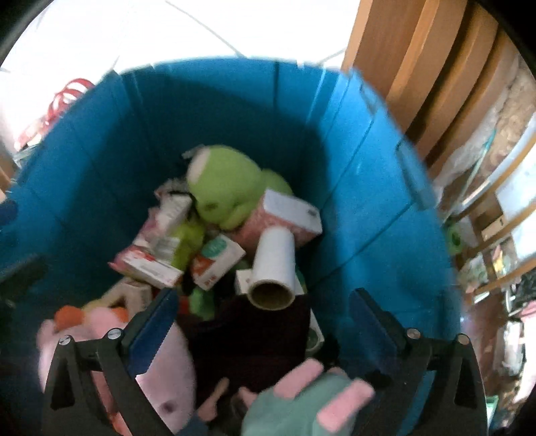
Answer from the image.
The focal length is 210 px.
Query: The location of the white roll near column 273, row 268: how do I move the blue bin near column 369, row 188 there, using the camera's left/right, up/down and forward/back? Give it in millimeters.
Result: left 87, down 77, forward 30
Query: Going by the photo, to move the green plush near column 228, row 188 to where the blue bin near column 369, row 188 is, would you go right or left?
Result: right
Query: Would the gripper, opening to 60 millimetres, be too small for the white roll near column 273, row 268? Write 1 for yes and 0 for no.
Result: 0
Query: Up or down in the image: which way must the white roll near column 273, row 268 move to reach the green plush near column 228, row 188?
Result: up
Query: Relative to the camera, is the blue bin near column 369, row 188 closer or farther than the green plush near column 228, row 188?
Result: closer
